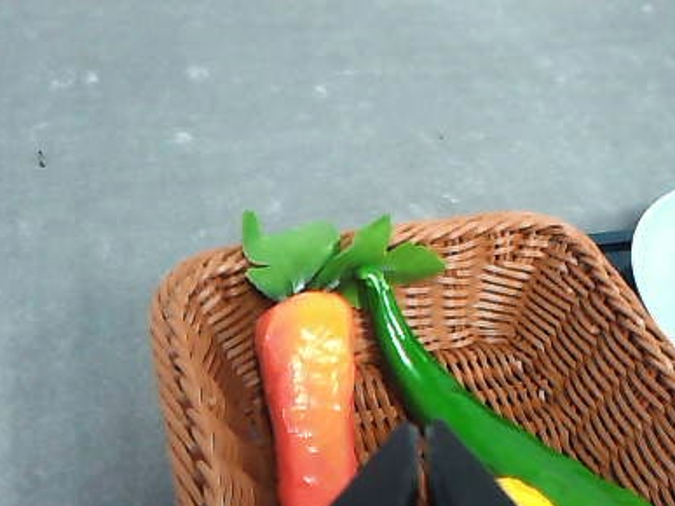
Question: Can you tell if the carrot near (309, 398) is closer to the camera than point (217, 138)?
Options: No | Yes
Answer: Yes

